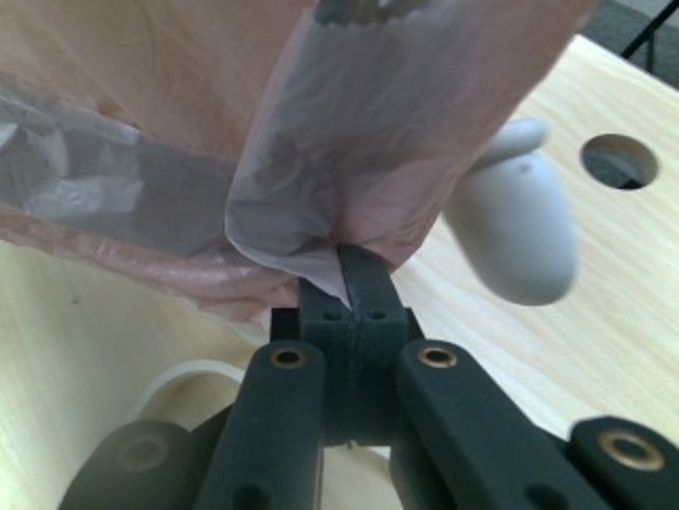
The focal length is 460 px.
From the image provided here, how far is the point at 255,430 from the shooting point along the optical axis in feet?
0.18

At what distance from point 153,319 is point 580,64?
0.39m

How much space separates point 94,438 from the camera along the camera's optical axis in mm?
262

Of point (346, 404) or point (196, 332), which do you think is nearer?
point (346, 404)

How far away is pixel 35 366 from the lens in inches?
11.18

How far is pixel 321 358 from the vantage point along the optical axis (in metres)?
0.07

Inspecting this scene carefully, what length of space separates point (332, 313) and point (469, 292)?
23.0 centimetres

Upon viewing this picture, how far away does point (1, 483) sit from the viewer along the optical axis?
251 mm

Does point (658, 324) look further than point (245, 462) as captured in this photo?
Yes

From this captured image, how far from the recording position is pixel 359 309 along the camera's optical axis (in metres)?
0.09

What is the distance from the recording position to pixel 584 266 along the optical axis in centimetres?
30.7

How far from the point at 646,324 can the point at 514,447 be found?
286 mm

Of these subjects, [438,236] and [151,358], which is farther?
[438,236]

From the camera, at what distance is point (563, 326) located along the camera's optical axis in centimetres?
29.0

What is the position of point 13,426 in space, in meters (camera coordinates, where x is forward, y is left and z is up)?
(0.266, 0.202, -0.107)

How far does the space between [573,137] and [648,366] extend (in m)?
0.17

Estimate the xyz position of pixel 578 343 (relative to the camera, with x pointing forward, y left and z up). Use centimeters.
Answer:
(28.4, -14.0, -5.2)
